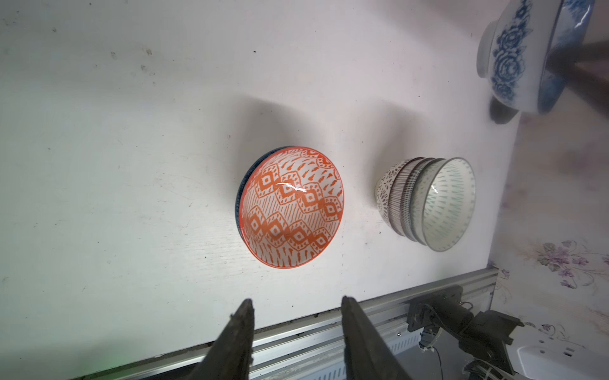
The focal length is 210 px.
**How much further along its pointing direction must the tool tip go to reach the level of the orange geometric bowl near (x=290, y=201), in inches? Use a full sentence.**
The forward distance from the fingertips along the approach axis to the orange geometric bowl near (x=290, y=201) is 6.6 in.

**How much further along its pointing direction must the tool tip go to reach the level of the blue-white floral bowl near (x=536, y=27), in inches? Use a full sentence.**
The forward distance from the fingertips along the approach axis to the blue-white floral bowl near (x=536, y=27) is 4.9 in.

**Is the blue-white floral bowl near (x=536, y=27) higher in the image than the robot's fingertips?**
Yes.

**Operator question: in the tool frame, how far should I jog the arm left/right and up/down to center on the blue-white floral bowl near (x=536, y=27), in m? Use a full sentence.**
The sideways and vertical offset from the gripper's axis to the blue-white floral bowl near (x=536, y=27) is 0.172 m to the right and 0.116 m up.

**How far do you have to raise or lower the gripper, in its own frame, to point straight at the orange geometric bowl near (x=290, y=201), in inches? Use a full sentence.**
For the arm to point straight at the orange geometric bowl near (x=290, y=201), its up/down shift in gripper coordinates is 1.8 in down.

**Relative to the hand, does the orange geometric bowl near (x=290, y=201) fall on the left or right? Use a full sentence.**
From the hand's current position, the orange geometric bowl near (x=290, y=201) is to the left.

